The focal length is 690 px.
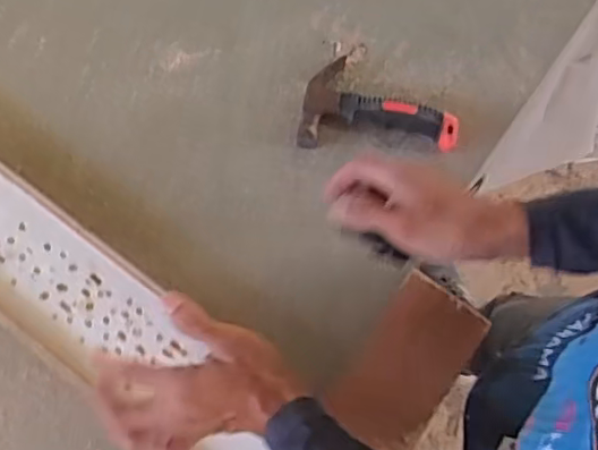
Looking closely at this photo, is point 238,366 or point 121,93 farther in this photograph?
point 121,93

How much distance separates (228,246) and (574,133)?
925mm

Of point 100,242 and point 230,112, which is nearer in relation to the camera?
point 100,242

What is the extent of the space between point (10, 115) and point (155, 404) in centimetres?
35.9

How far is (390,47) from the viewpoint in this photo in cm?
74.6

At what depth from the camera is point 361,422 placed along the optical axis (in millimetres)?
631

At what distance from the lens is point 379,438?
0.63 metres

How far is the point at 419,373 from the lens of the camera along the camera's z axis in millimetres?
648

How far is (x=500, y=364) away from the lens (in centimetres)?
62.2

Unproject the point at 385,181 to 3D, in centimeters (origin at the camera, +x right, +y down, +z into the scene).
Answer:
(6.6, -3.3, 53.3)

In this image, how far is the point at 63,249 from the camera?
2.111 ft

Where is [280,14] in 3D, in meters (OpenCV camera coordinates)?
(-0.021, -0.233, 0.748)

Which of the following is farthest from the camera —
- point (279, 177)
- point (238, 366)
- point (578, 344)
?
point (279, 177)

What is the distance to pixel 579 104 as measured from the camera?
1.33 meters

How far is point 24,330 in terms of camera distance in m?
0.62

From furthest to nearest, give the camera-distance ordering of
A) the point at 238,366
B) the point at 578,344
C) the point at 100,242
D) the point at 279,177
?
the point at 279,177 → the point at 100,242 → the point at 238,366 → the point at 578,344

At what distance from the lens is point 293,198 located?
2.262ft

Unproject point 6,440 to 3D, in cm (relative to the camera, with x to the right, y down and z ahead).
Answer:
(-25.9, 19.0, 61.0)

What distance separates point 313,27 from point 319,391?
381 millimetres

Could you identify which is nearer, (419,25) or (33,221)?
(33,221)

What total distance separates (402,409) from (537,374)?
0.410ft

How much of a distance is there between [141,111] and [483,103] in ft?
1.16

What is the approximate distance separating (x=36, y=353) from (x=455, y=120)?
45.4cm
